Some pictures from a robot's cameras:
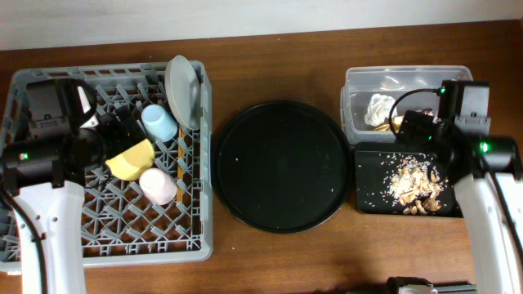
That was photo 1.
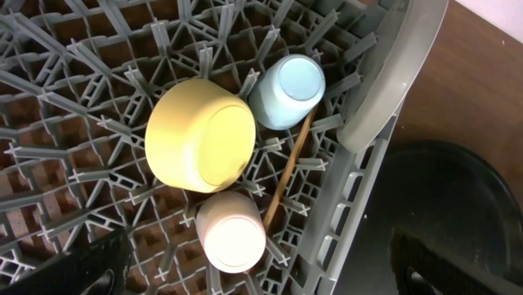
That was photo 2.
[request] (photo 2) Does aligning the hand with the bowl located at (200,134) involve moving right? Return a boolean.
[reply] False
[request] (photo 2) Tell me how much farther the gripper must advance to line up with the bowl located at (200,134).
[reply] Approximately 5.4 in.
